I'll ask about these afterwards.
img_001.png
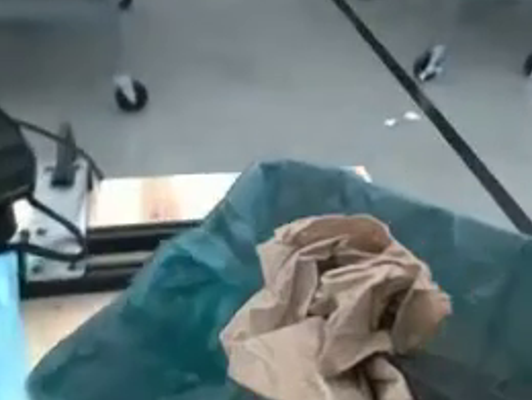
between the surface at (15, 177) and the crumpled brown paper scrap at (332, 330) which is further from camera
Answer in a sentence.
Of the surface at (15, 177) and the crumpled brown paper scrap at (332, 330), the one with the larger depth is the surface at (15, 177).
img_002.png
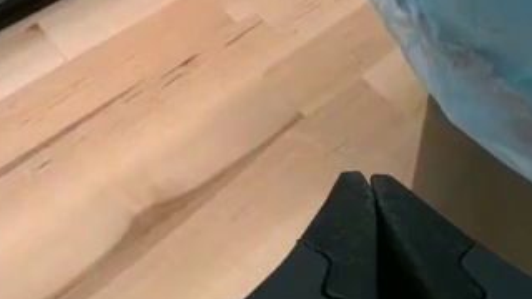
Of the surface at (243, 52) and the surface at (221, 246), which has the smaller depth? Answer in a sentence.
Measured from the camera, the closer of the surface at (243, 52) and the surface at (221, 246) is the surface at (221, 246).
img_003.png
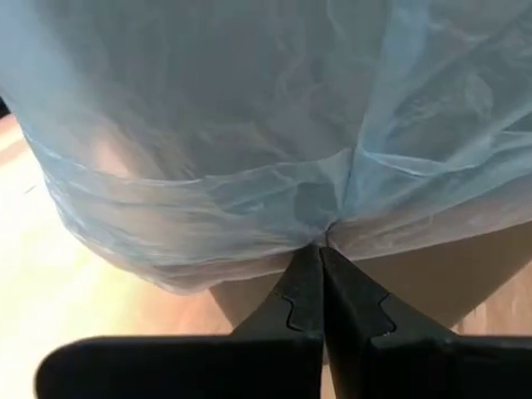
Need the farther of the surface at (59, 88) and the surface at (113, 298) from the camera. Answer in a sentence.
Between the surface at (59, 88) and the surface at (113, 298), the one lying at greater depth is the surface at (113, 298).
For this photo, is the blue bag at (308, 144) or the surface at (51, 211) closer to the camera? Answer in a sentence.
Comparing how far the blue bag at (308, 144) and the surface at (51, 211) are from the camera, the nearer is the blue bag at (308, 144).
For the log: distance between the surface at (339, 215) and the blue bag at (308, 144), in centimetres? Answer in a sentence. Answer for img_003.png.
In the real scene, the surface at (339, 215) and the blue bag at (308, 144) are separated by 2.4 cm, point to point.
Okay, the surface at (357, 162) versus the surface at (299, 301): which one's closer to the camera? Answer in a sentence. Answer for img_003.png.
Comparing how far the surface at (357, 162) and the surface at (299, 301) are from the camera, the nearer is the surface at (299, 301).
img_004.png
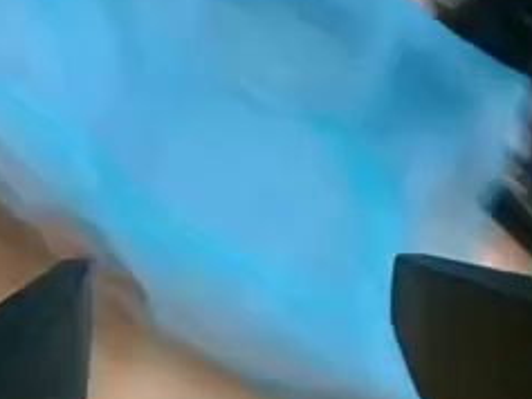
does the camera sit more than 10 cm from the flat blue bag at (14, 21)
Yes
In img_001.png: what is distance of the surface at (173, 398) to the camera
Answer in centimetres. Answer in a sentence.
The z-distance from the camera to the surface at (173, 398) is 26.2 cm.
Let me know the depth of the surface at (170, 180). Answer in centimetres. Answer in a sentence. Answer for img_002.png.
The picture puts the surface at (170, 180) at a depth of 32.0 cm.
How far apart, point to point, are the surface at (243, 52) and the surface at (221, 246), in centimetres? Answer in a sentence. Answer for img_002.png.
The straight-line distance between the surface at (243, 52) and the surface at (221, 246) is 13.2 cm.
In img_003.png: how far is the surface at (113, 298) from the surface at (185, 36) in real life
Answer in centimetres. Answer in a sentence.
The estimated distance from the surface at (113, 298) to the surface at (185, 36) is 20.6 cm.
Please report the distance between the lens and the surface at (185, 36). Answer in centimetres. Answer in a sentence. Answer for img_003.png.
As far as I can tell, the surface at (185, 36) is 8.7 cm from the camera.
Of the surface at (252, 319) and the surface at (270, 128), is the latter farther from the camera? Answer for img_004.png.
Yes
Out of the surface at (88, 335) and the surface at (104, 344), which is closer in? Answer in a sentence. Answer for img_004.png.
Measured from the camera, the closer of the surface at (88, 335) and the surface at (104, 344) is the surface at (88, 335).
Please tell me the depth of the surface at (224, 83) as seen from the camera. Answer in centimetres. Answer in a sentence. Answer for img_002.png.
The picture puts the surface at (224, 83) at a depth of 34.8 cm.
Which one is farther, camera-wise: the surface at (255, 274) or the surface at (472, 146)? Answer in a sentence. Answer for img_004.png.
Of the surface at (255, 274) and the surface at (472, 146), the one farther from the camera is the surface at (472, 146).
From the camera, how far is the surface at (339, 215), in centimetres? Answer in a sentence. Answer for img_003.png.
The estimated depth of the surface at (339, 215) from the camera is 11.0 cm.
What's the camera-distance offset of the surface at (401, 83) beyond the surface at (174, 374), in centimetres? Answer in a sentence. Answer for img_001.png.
Relative to the camera, the surface at (401, 83) is deeper than the surface at (174, 374) by 264.4 cm.
